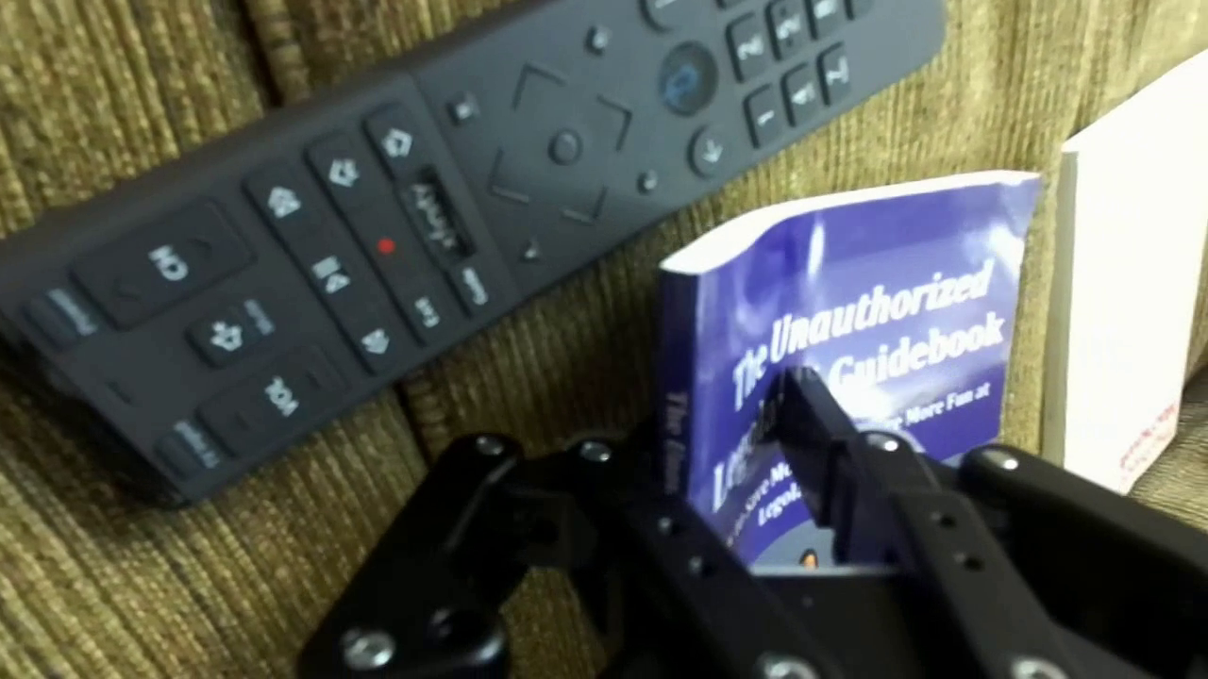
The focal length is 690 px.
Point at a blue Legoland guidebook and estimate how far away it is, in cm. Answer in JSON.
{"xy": [853, 284], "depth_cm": 16.7}
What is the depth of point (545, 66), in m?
0.110
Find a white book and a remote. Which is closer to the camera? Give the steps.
White book: pixel (1134, 158), depth: about 24.4 cm
Remote: pixel (228, 295), depth: about 9.8 cm
Compare the depths: 9.8 < 24.4
Answer: remote
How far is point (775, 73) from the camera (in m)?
0.131
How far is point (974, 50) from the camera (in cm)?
18.4
